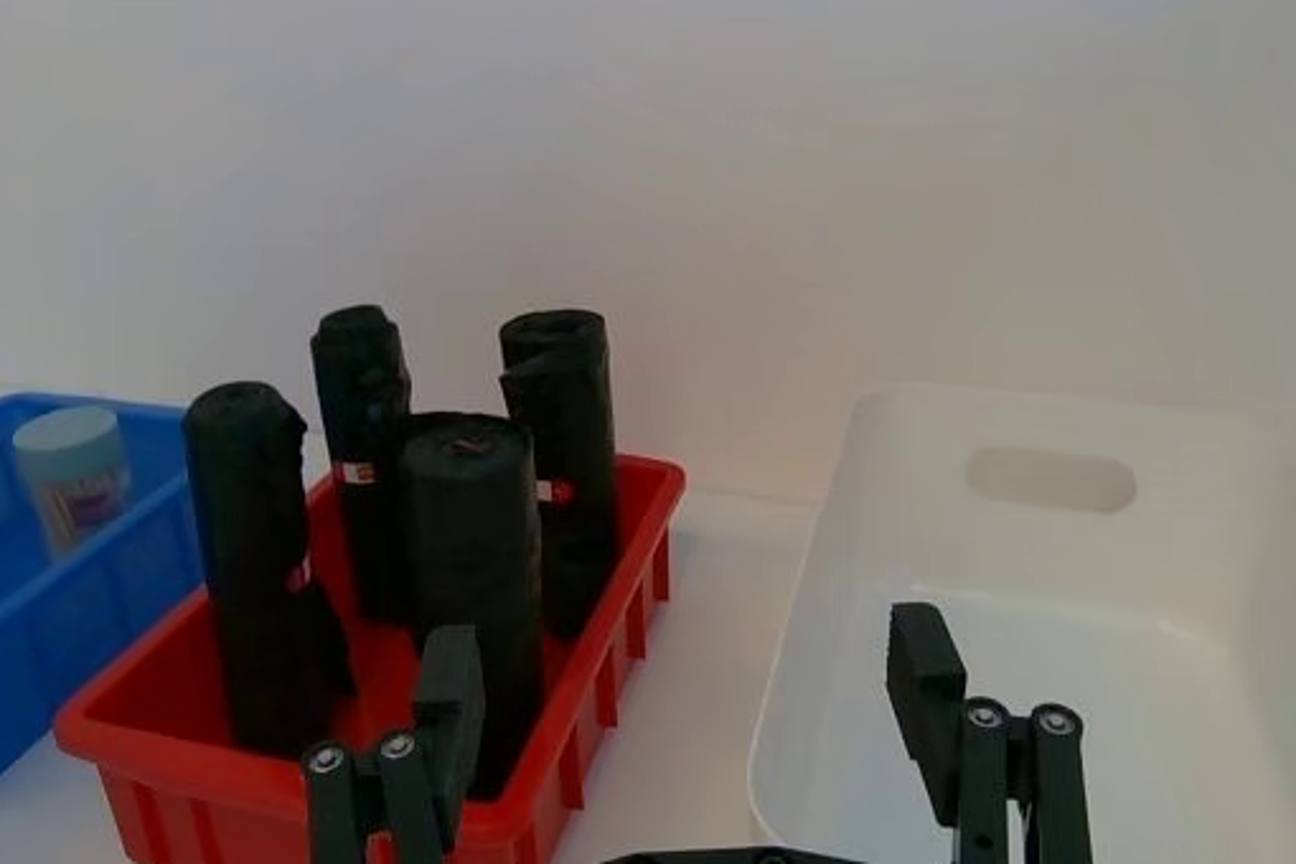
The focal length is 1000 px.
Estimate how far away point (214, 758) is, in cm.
33.6
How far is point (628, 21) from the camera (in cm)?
53.2
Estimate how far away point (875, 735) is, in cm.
43.0
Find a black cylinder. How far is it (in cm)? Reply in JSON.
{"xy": [285, 656], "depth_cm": 39.7}
